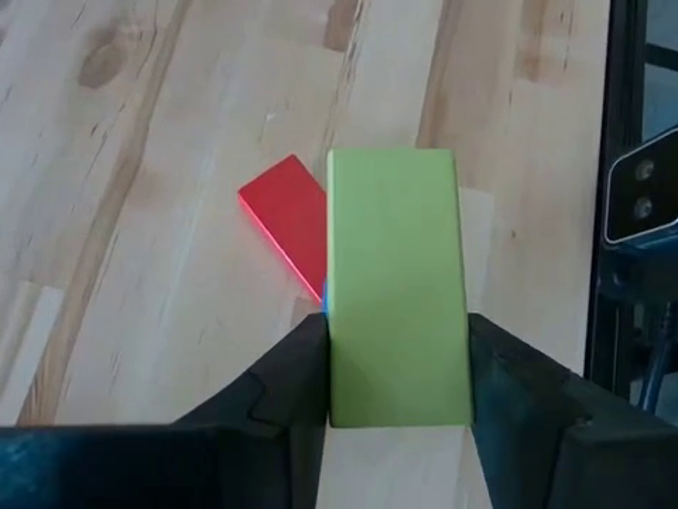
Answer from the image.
Query: camera to the green bar at (394,283) distance pls
Use a full sentence.
Result: The depth at the green bar at (394,283) is 9.7 centimeters.
Query: Farther one, the spot at (352,396) or the spot at (538,306)? Use a full sentence.
Result: Comparing the spot at (352,396) with the spot at (538,306), the object at greater depth is the spot at (538,306).
Query: Which is farther away in this picture, the spot at (259,371) or the spot at (425,99)? Use a full sentence.
Result: Given the spot at (259,371) and the spot at (425,99), the farther one from the lens is the spot at (425,99).
Query: depth of the spot at (127,54)
Use a full sentence.
Result: The range from the camera to the spot at (127,54) is 22.4 centimeters.
Query: What depth would a depth sensor at the camera report for the spot at (480,224)? Use a full sentence.
Result: In camera coordinates, the spot at (480,224) has a depth of 21.6 centimeters.
Query: Estimate the real-world distance between the spot at (127,54) and the green bar at (394,283). Use a full sentence.
Result: A string stretched from the spot at (127,54) to the green bar at (394,283) would measure 19.8 centimeters.
Query: For this image, determine the depth of the spot at (520,27). Use a full sentence.
Result: The camera sees the spot at (520,27) at a depth of 24.5 centimeters.
